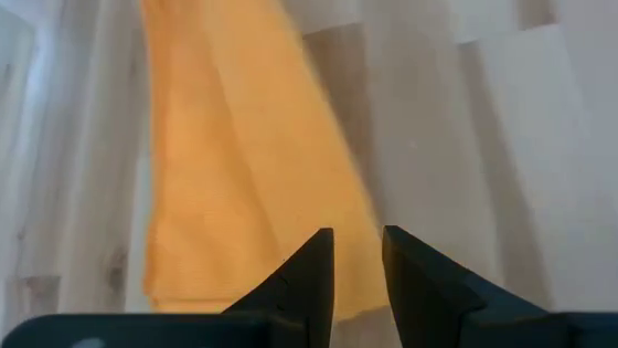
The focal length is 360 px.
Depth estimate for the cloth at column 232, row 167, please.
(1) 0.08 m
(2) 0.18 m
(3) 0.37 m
2
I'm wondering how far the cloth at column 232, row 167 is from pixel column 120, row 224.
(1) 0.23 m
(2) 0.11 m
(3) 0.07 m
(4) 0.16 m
3
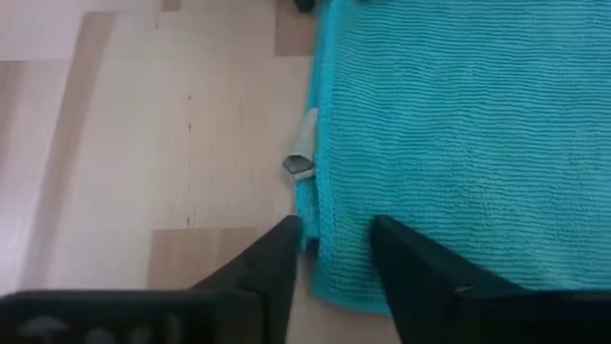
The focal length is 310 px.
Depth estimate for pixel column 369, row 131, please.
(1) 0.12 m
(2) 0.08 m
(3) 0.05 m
1
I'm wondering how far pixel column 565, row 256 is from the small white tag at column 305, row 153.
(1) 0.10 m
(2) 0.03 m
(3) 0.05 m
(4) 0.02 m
1
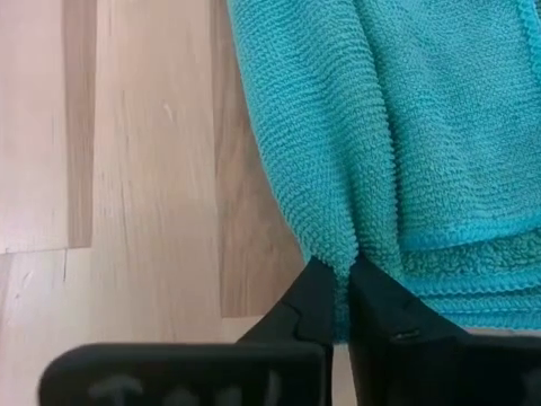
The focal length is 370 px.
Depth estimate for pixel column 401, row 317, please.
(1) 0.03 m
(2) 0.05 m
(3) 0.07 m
3
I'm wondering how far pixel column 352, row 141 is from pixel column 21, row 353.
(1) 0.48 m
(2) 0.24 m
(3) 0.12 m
3
